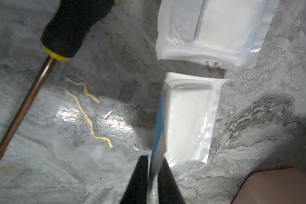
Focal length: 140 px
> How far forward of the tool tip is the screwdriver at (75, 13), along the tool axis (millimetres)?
16 mm
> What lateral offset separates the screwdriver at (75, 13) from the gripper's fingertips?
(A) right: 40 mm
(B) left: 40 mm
B
